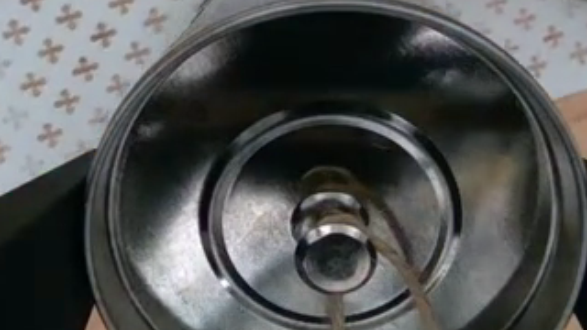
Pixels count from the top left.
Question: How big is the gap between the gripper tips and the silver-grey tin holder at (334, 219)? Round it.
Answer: Approx. 0.03 m.

